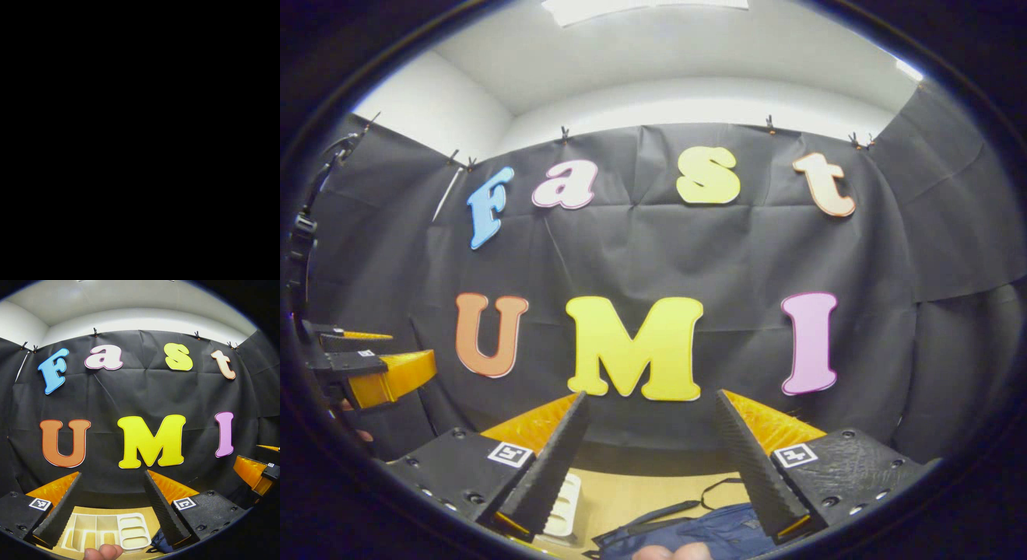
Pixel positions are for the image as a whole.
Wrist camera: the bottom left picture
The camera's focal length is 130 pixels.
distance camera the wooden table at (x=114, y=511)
50.8 centimeters.

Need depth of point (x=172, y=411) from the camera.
57.7 centimeters.

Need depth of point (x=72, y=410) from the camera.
52.4 centimeters.

